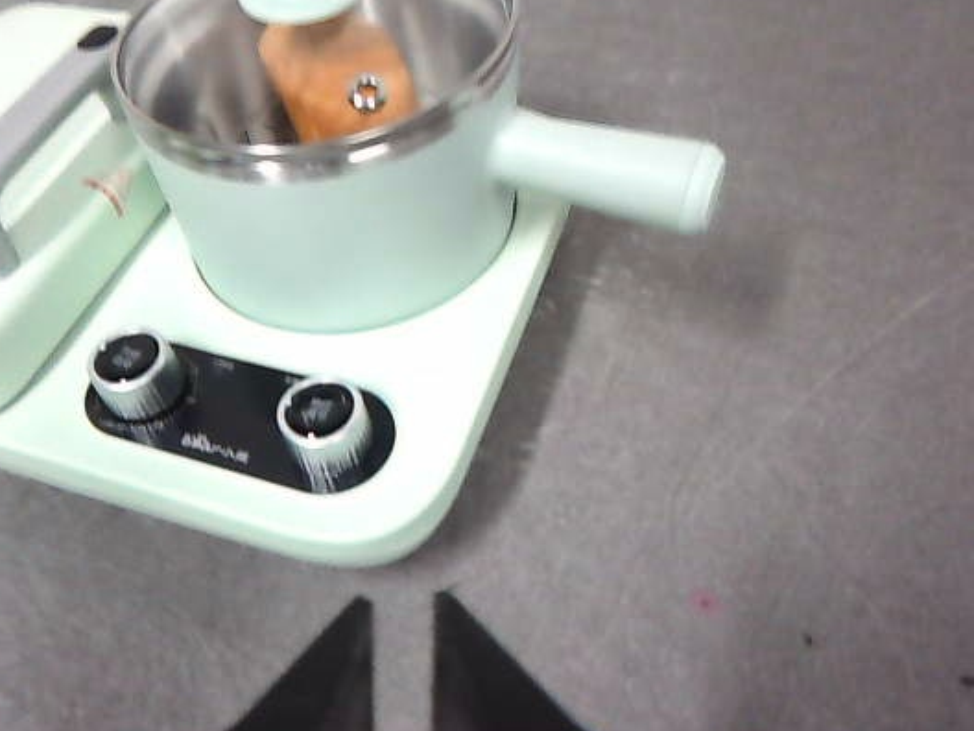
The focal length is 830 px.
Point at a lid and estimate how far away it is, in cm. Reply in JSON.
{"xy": [238, 74], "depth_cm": 35.6}
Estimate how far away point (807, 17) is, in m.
0.535
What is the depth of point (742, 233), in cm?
43.3
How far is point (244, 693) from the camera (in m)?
0.324
